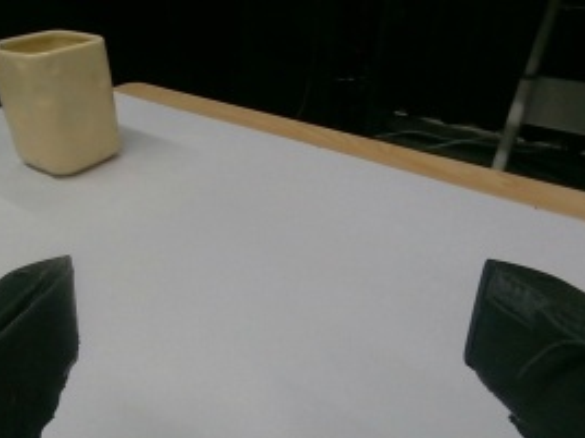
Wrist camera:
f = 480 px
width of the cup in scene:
0.097 meters
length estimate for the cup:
0.137 meters
